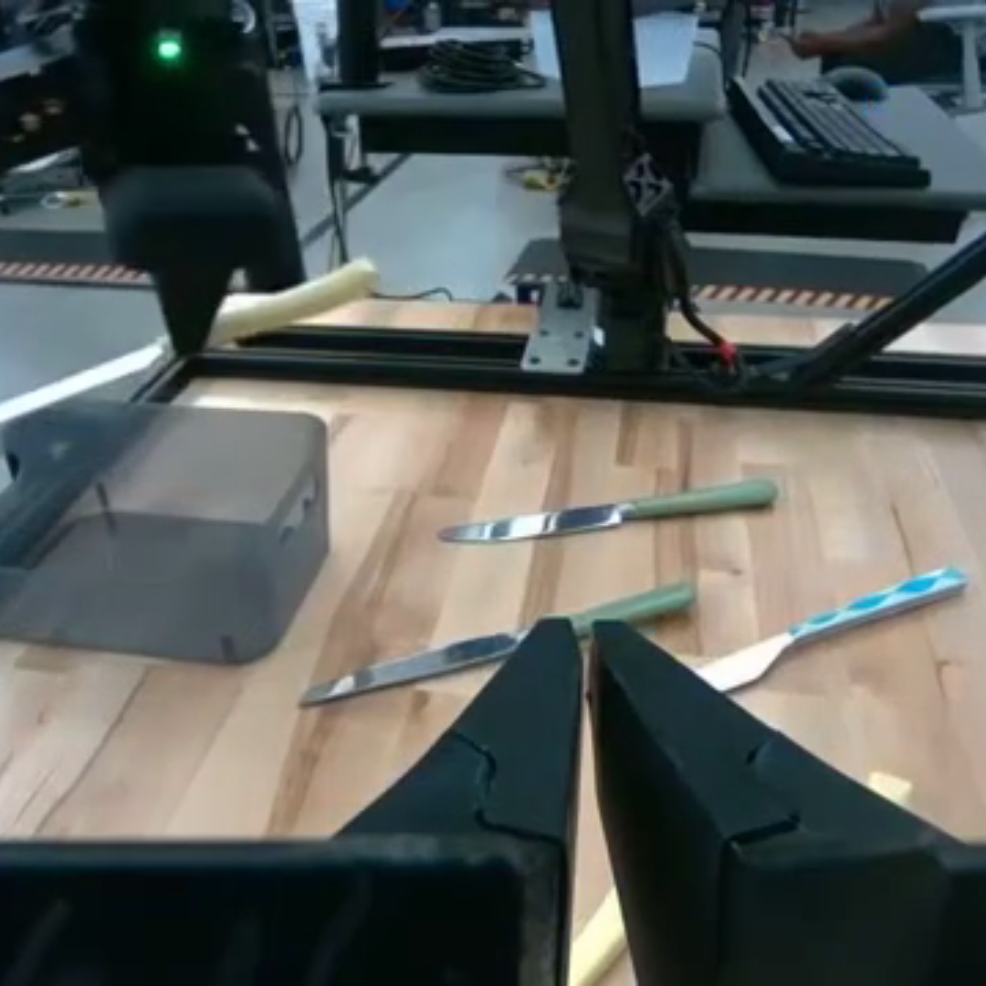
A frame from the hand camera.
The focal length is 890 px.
If you had to point to where the green-handled knife at (664, 601) isn't, would you point left or right of centre?
=> left
In the camera's view, shifting the gripper which way, left or right, would widen the sideways gap to the light-blue-handled knife at (809, 631)?
=> left
